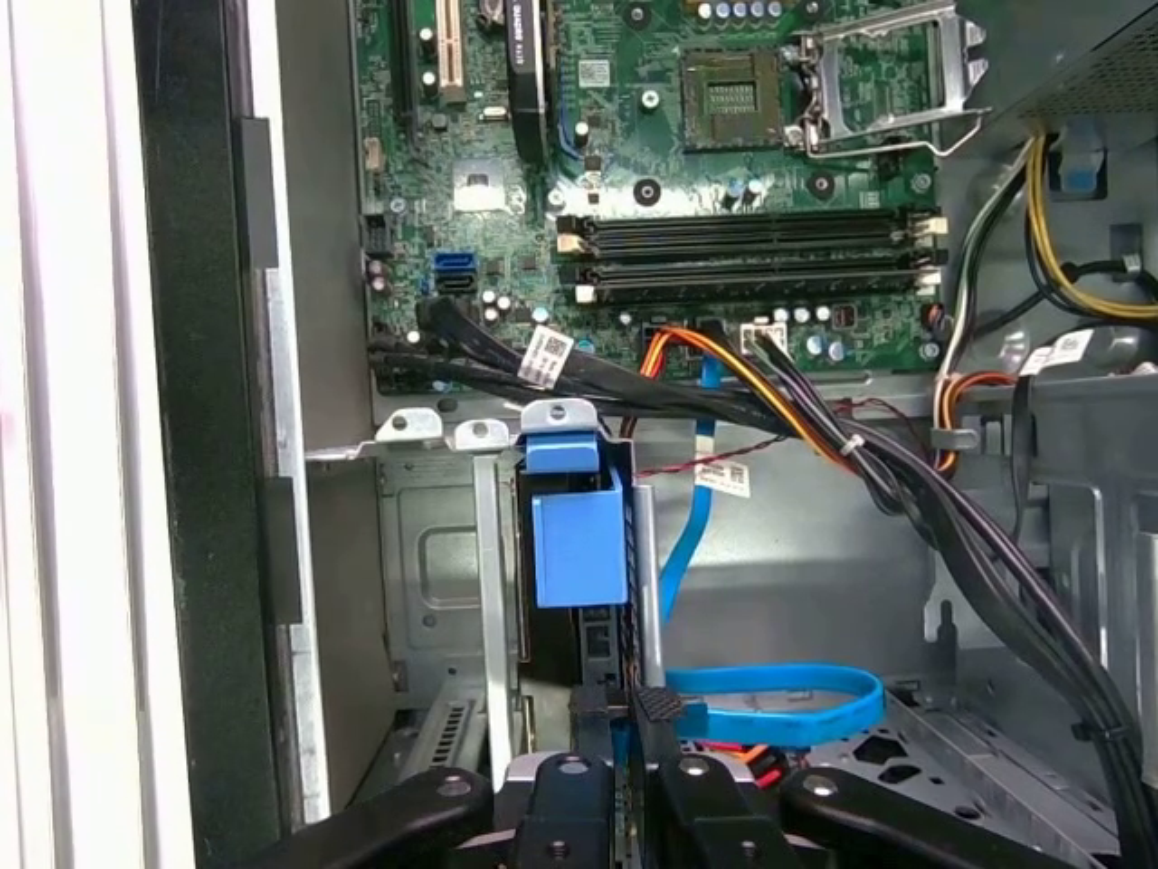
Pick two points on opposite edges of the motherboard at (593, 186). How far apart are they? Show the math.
Physical span ≈ 24.5 cm
Opposite edges: (360, 186), (934, 186)
Apparent span = 934 - 360 = 574 px
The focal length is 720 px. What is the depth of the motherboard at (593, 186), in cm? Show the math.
Distance from the camera = focal length × physical span / apparent span = 720 × 24.5 / 574 = 30.7 cm
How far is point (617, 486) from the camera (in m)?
0.170
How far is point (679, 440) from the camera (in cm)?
27.7
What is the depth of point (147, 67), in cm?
14.5
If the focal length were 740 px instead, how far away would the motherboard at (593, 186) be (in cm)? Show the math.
Distance from the camera = focal length × physical span / apparent span = 740 × 24.5 / 574 = 31.6 cm
